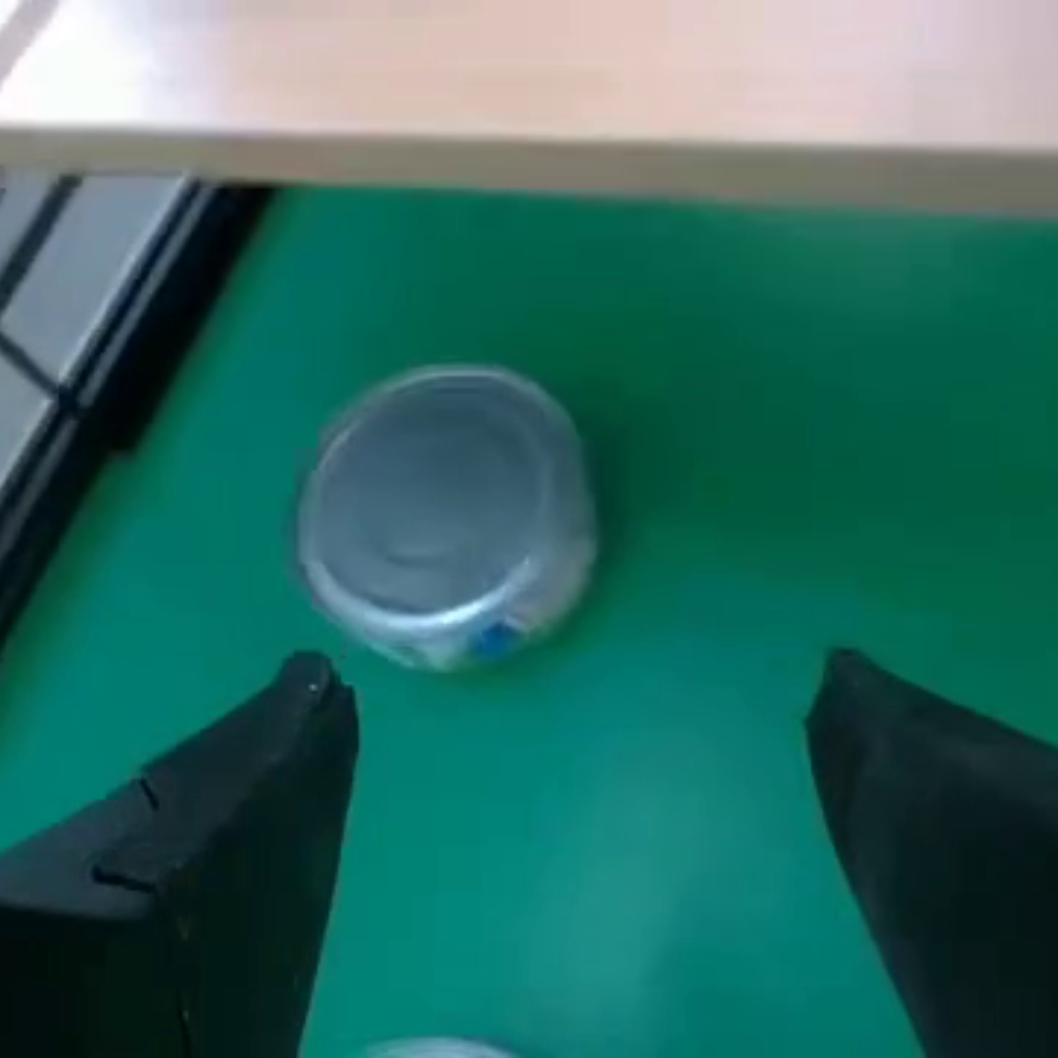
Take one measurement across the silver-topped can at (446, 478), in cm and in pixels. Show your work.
Actual span ~ 9.1 cm
Edges: (446, 365), (446, 671)
Span in pixels = 671 - 365 = 306 px
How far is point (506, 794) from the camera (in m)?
0.255
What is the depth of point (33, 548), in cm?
34.4
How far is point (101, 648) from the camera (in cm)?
31.6
